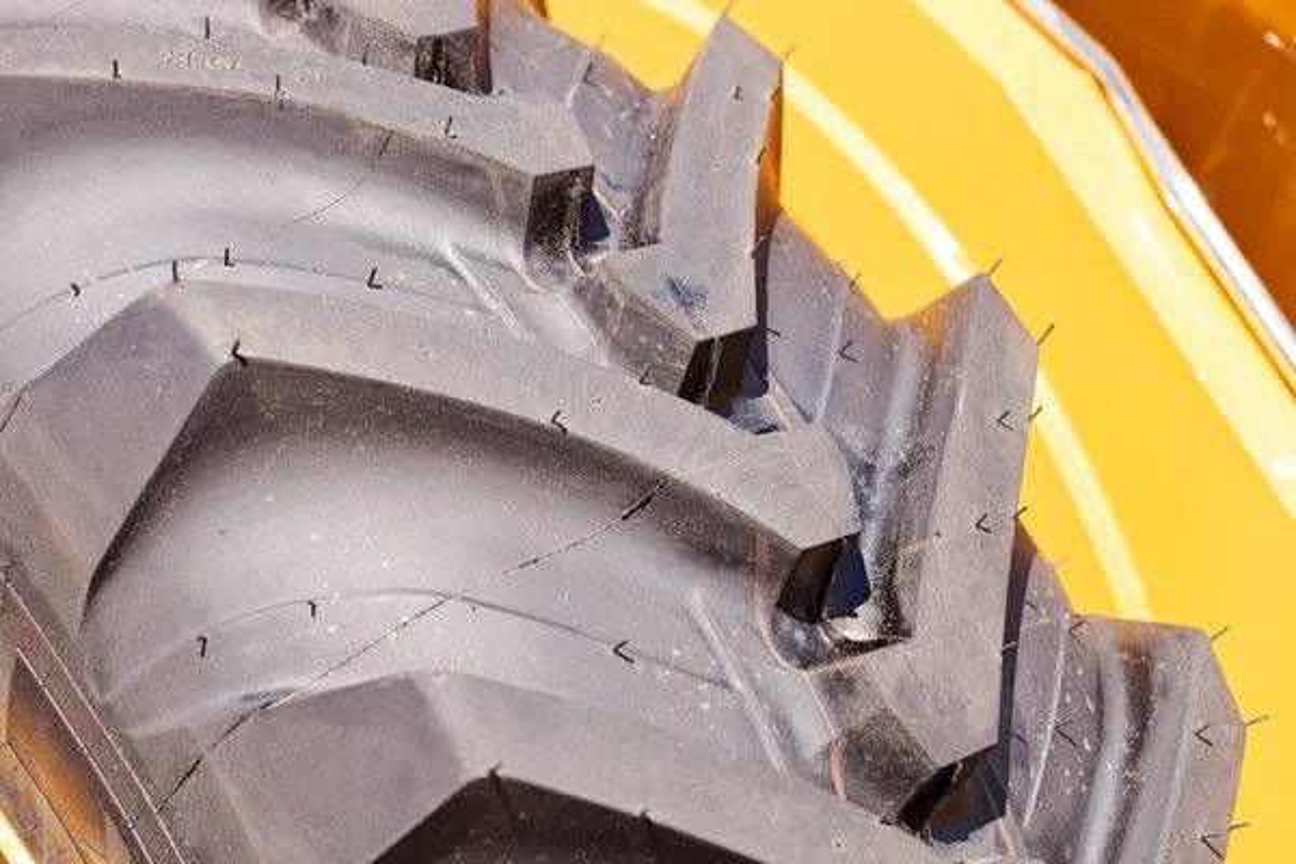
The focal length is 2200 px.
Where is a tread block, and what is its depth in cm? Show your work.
Location: (929, 541)
Edges: (899, 817), (951, 294)
Apparent size = sqrt((951 - 899)^2 + (817 - 294)^2) = 526 px
Physical size: about 20.0 cm
Distance from the camera = focal length * physical size / apparent size = 2200 * 20.0 / 526 = 83.7 cm
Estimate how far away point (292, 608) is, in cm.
73.8
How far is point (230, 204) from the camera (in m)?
0.81
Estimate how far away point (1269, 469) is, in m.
0.91
